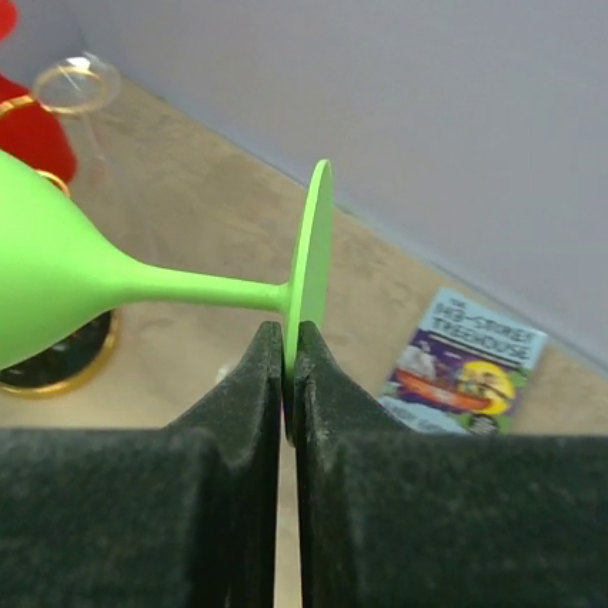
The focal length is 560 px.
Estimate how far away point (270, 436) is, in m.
0.079
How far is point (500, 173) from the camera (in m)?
0.575
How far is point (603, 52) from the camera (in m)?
0.443
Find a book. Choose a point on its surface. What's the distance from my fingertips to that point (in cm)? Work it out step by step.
Where the fingertips would meet: at (286, 332), depth ~ 15.0 cm
Book: at (460, 376), depth ~ 60.7 cm
Forward = object depth - fingertip depth = 60.7 - 15.0 = 45.7 cm
Right of the fingertips ~ 18.5 cm
Down from the fingertips ~ 9.6 cm
Distance = sqrt(forward**2 + right**2 + down**2) = sqrt(45.7**2 + 18.5**2 + 9.6**2) = 50.2 cm
